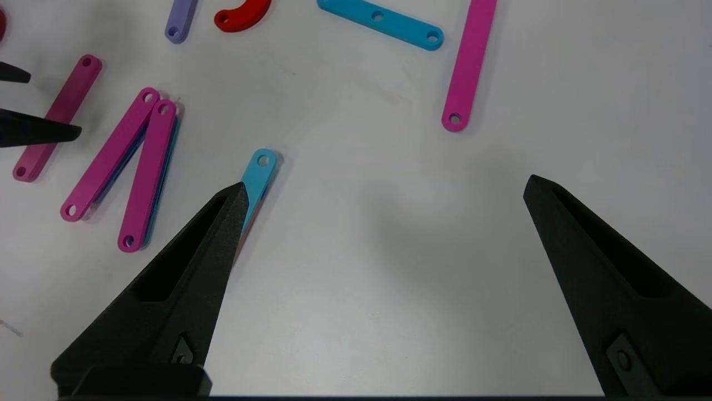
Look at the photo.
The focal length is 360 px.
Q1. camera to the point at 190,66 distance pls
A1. 322 mm

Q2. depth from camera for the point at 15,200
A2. 316 mm

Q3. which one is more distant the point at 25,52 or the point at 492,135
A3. the point at 25,52

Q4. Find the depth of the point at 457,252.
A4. 263 mm

